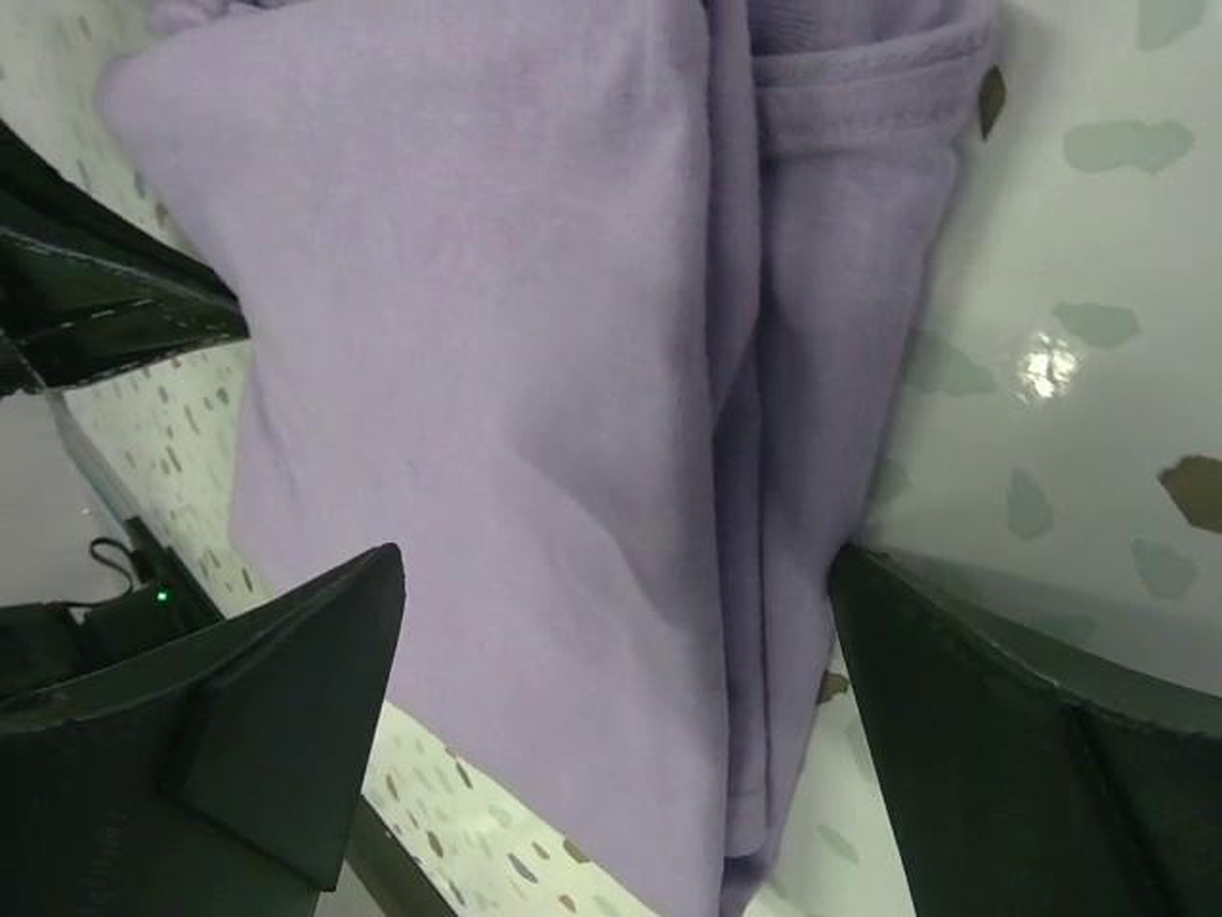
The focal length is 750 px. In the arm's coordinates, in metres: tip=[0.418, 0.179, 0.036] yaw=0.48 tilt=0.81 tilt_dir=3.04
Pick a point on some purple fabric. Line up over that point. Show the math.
Purple fabric: at (499, 228)
Spot straight below the gripper: (627, 555)
Gap right in the picture ~ -0.033 m
Gap up in the picture ~ 0.060 m
Picture right, in the arm's axes = (cos(yaw), sin(yaw)) = (cos(0.48), sin(0.48)) = (0.887, 0.462)
Picture up, in the arm's axes = (-sin(yaw), cos(yaw)) = (-0.462, 0.887)
Move = gap right * picture right + gap up * picture up = -0.033 * (0.887, 0.462) + 0.060 * (-0.462, 0.887) = (-0.057, 0.038) m
New position = tip + move = (0.418, 0.179) + (-0.057, 0.038) = (0.361, 0.217) m
Length of the move = sqrt((-0.057)**2 + 0.038**2) = 0.069 m
Lined up before the move (within 0.02 m)? 0.069 >= 0.02, so no
